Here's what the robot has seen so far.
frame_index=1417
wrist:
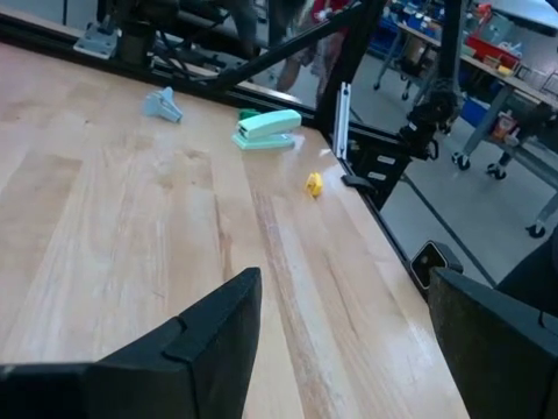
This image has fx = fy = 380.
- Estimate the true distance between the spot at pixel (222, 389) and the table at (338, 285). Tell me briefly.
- They're about 324 millimeters apart.
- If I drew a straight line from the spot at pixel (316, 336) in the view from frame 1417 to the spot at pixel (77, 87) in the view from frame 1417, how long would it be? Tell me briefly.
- About 476 millimeters apart.
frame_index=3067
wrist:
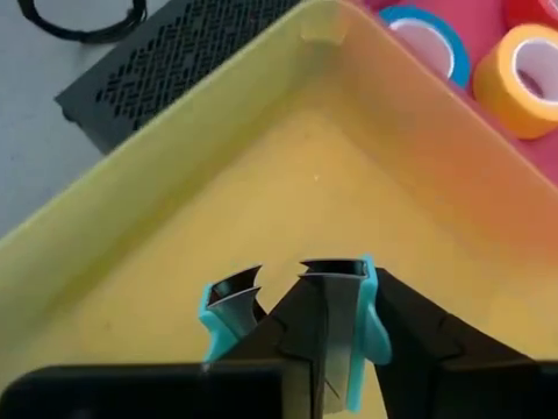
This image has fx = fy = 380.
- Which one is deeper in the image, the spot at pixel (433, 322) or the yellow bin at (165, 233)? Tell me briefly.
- I think the yellow bin at (165, 233).
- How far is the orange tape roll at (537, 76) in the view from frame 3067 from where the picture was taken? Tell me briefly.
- 206 millimeters from the camera.
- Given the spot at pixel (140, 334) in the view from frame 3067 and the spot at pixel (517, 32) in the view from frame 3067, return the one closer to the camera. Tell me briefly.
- Looks like the spot at pixel (140, 334) in the view from frame 3067.
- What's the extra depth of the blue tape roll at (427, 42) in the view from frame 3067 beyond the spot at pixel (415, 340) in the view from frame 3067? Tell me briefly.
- Looks like 145 millimeters.
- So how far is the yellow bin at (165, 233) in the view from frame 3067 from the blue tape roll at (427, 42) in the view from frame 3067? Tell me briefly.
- ~176 millimeters
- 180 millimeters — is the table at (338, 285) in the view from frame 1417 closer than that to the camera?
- No
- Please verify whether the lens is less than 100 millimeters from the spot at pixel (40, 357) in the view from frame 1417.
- No
